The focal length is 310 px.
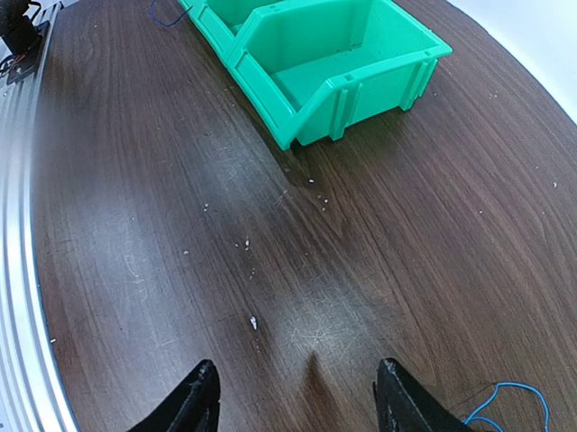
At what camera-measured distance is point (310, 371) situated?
198mm

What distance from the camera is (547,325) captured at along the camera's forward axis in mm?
204

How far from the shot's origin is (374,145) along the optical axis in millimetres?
275

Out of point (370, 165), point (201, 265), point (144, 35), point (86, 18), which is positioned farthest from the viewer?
point (86, 18)

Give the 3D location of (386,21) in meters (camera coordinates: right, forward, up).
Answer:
(0.100, 0.271, 0.206)

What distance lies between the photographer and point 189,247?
23.3cm

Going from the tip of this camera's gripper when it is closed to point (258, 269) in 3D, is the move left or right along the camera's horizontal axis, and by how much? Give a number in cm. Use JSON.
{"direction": "left", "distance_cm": 2.8}

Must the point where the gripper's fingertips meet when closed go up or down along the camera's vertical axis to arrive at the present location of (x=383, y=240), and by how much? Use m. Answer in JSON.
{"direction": "up", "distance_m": 0.033}

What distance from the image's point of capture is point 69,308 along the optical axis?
0.206 metres

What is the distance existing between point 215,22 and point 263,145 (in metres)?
0.164

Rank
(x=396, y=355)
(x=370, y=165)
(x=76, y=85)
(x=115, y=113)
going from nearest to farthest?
(x=396, y=355)
(x=370, y=165)
(x=115, y=113)
(x=76, y=85)

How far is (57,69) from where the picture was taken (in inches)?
13.17

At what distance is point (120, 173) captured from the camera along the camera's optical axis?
0.259m

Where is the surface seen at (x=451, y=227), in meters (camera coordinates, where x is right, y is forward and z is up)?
(0.138, 0.243, -0.011)

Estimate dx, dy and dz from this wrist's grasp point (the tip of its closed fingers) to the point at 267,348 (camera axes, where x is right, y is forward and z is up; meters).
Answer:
(-0.020, 0.112, -0.042)

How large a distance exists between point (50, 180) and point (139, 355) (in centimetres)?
21.2

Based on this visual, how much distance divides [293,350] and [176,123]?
23.5 cm

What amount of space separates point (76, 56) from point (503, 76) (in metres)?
0.639

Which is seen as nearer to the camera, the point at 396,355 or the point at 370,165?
the point at 396,355

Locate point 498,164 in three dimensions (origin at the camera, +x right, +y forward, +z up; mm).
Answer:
(218, 272, 53)

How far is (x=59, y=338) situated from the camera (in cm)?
19.5

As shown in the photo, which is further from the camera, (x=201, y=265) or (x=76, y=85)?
(x=76, y=85)

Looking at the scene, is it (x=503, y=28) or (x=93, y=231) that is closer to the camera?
(x=93, y=231)

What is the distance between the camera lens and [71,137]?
279mm

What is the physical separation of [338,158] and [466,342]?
7.58 inches

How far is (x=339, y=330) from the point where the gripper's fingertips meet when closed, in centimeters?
12.6

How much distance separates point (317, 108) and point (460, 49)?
0.308 meters
